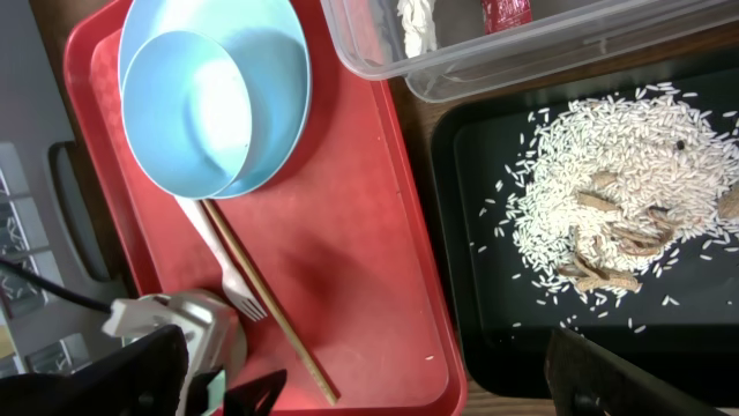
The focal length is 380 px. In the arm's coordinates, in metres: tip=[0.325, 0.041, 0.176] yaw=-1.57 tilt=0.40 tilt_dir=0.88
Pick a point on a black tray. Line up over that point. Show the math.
Black tray: at (684, 350)
Going straight down, the gripper lands at: (441, 223)
Gap right in the image ≈ 0.150 m
Gap up in the image ≈ -0.076 m
Image right, in the arm's axes = (cos(yaw), sin(yaw)) = (cos(-1.57), sin(-1.57)) = (0.001, -1.000)
Image up, in the arm's axes = (-sin(yaw), cos(yaw)) = (1.000, 0.001)
Move = gap right × image right + gap up × image up = 0.150 × (0.001, -1.000) + (-0.076) × (1.000, 0.001) = (-0.076, -0.150) m
New position = tip + move = (0.325, 0.041) + (-0.076, -0.150) = (0.249, -0.109) m
Length of the move = √((-0.076)² + (-0.150)²) = 0.168 m
Already lined up (within 0.02 m)? 0.168 ≥ 0.02, so no
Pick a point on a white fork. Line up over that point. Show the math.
White fork: at (237, 290)
Going straight down, the gripper lands at: (441, 223)
Gap right in the image ≈ -0.180 m
Gap up in the image ≈ -0.082 m
Image right, in the arm's axes = (cos(yaw), sin(yaw)) = (cos(-1.57), sin(-1.57)) = (0.001, -1.000)
Image up, in the arm's axes = (-sin(yaw), cos(yaw)) = (1.000, 0.001)
Move = gap right × image right + gap up × image up = -0.180 × (0.001, -1.000) + (-0.082) × (1.000, 0.001) = (-0.082, 0.180) m
New position = tip + move = (0.325, 0.041) + (-0.082, 0.180) = (0.243, 0.221) m
Length of the move = √((-0.082)² + 0.180²) = 0.198 m
Already lined up (within 0.02 m)? 0.198 ≥ 0.02, so no
